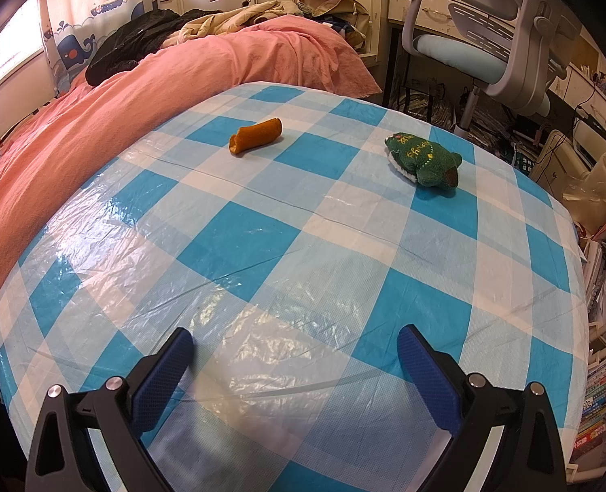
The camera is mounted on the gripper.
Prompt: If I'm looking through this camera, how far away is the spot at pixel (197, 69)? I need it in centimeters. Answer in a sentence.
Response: It's about 29.0 cm away.

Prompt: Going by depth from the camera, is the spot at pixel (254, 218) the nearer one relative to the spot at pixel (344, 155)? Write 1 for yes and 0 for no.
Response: 1

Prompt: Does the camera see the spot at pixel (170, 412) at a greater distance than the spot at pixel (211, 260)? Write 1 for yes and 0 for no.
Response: 0

